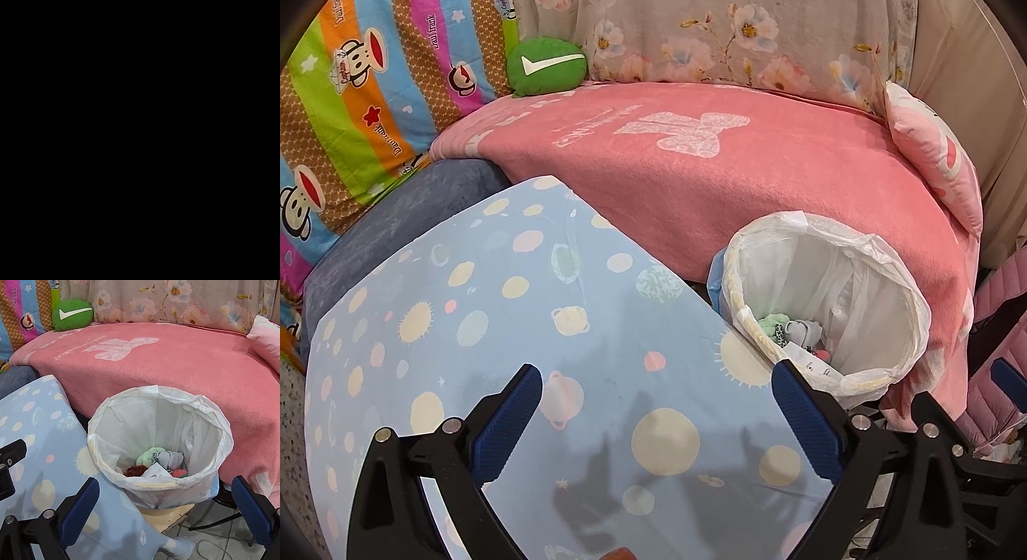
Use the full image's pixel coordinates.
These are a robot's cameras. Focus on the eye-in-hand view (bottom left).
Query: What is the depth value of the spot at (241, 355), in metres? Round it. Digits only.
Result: 0.47
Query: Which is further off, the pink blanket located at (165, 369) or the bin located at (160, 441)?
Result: bin
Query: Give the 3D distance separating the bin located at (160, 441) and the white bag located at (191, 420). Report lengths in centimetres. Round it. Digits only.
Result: 13
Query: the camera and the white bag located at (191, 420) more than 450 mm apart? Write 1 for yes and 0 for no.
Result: 0
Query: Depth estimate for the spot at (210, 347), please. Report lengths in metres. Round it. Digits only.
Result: 0.52
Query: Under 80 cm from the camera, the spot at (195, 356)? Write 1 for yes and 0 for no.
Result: 1
